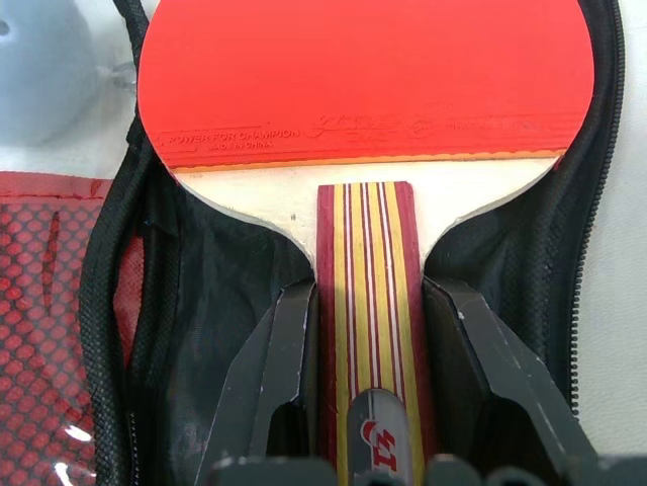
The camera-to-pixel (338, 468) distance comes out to 2.9 inches.
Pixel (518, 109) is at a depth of 4.3 inches.
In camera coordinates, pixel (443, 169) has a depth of 4.1 inches.
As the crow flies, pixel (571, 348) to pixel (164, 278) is 4.4 inches.
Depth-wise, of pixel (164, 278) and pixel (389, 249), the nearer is pixel (389, 249).
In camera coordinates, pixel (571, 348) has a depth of 3.9 inches.
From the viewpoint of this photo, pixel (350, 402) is 3.0 inches away.
